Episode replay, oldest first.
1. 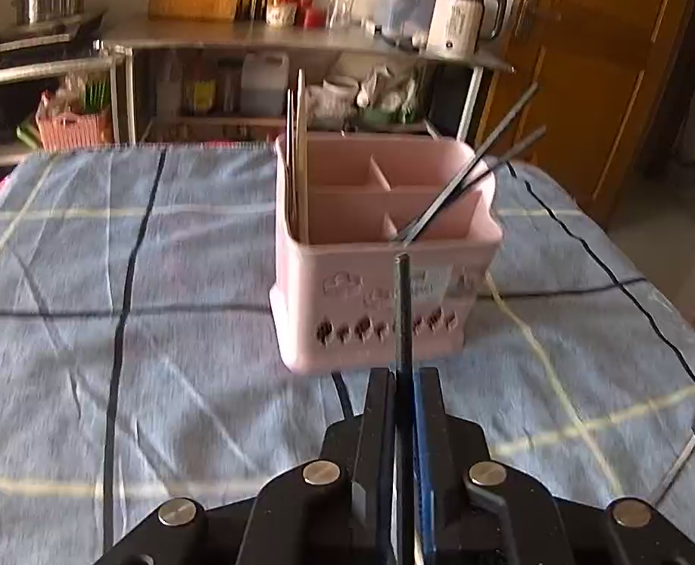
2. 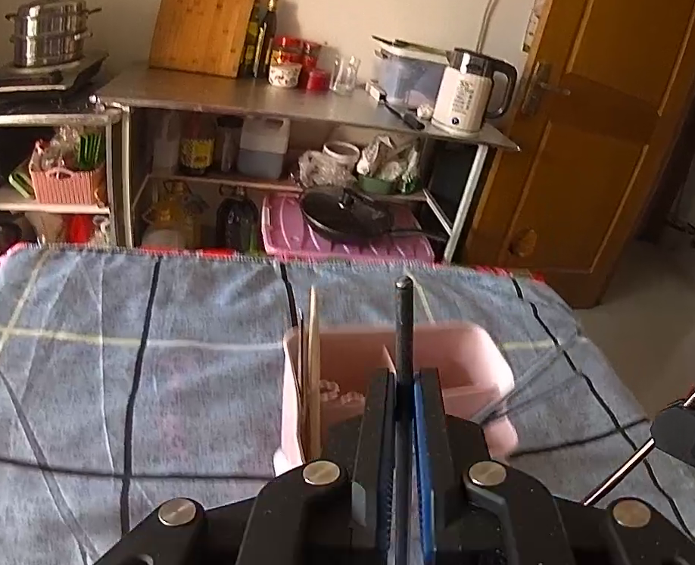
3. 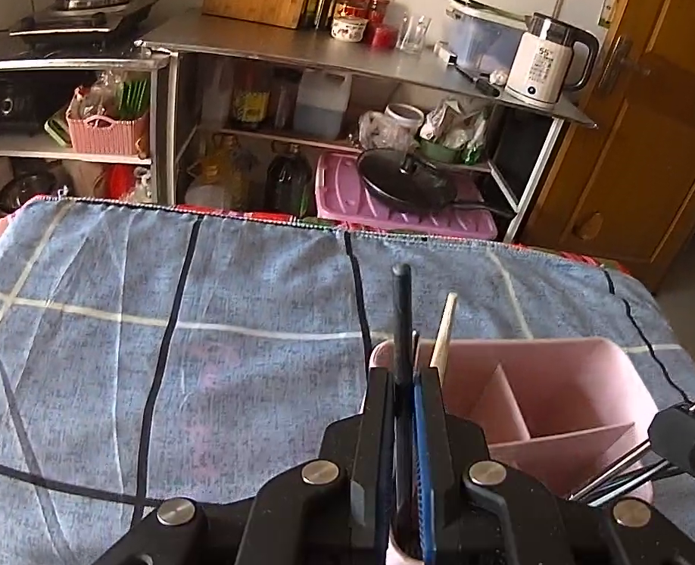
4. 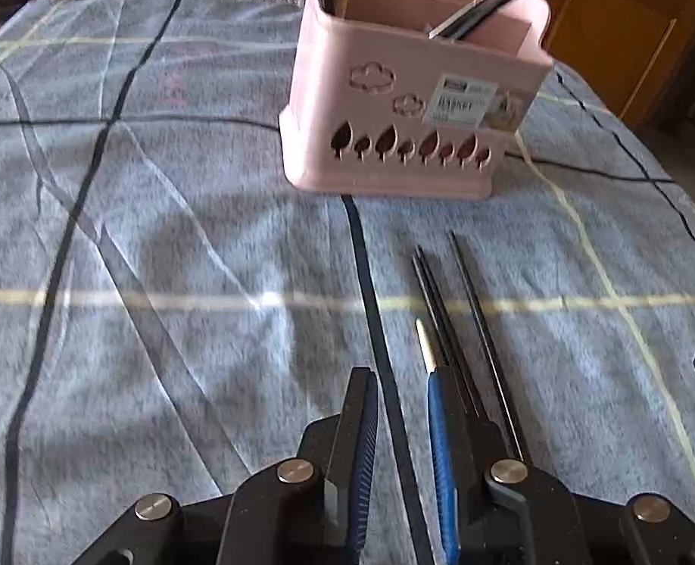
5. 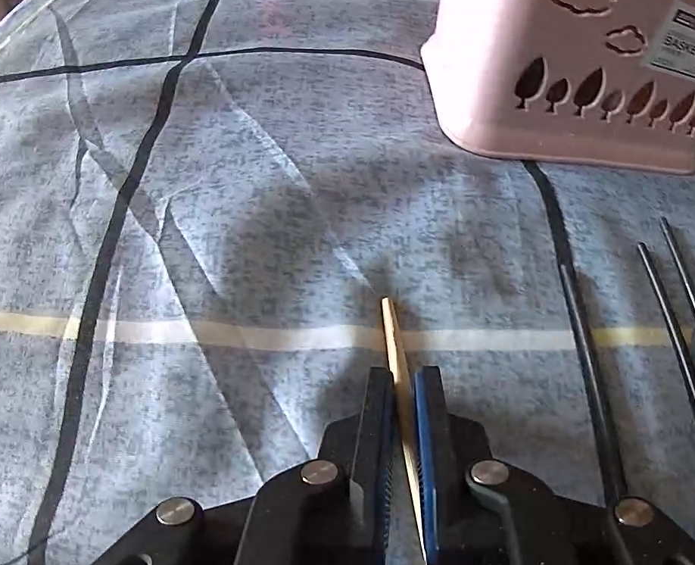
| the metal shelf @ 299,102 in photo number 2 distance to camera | 1240 mm |
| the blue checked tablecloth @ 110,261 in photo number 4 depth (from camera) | 215 mm |
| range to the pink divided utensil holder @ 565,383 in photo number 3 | 242 mm |
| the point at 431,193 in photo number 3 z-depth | 1300 mm |
